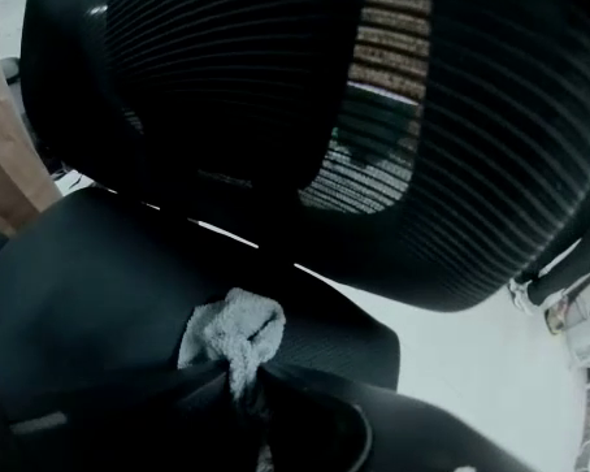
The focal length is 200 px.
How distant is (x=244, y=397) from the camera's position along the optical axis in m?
0.082

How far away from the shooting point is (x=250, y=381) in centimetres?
8.4

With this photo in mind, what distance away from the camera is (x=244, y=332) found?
102mm

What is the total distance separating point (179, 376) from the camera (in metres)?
0.060

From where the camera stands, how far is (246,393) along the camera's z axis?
82 mm

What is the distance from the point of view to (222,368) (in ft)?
0.262
